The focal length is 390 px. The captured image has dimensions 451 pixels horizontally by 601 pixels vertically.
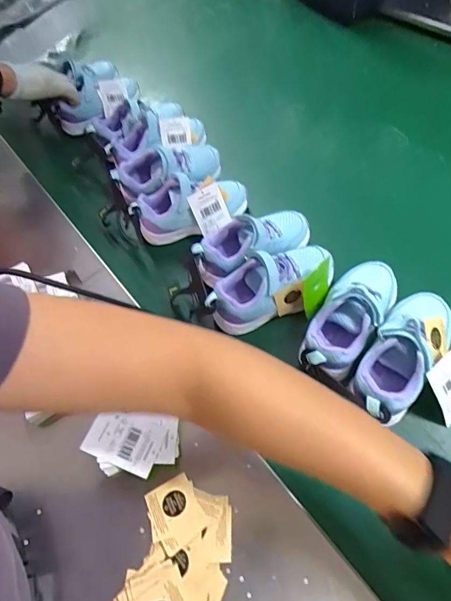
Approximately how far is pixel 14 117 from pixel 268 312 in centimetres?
66.8

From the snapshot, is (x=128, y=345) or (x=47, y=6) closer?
(x=128, y=345)

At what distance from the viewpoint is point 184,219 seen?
549 mm

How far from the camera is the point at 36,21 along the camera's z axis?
713 millimetres

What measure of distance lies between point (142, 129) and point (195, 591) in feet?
2.002

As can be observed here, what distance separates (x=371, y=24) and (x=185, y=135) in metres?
0.479

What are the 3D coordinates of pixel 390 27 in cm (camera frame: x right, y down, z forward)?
(31.5, -52.0, 73.4)

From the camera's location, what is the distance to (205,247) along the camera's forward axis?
0.485 m

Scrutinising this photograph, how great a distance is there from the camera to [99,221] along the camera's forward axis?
60.8 cm

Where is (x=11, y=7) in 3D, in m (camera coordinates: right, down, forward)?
(-0.393, -0.540, 0.709)

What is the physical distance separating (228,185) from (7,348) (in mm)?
448

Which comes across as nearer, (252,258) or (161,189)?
(252,258)

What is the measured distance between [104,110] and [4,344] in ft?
2.360

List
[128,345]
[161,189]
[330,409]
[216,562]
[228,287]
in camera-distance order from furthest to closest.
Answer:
1. [161,189]
2. [228,287]
3. [216,562]
4. [330,409]
5. [128,345]

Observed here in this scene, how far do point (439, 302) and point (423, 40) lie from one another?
1.985ft

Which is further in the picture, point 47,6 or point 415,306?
point 47,6

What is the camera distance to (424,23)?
0.713 metres

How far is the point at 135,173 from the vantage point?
616mm

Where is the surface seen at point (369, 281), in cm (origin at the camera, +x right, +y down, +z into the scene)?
(17.5, -2.3, 46.8)

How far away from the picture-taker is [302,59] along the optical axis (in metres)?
0.895

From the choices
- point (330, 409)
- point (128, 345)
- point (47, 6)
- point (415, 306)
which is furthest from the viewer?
point (47, 6)

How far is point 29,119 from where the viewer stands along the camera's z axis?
2.527 feet

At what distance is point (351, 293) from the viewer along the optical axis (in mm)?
417
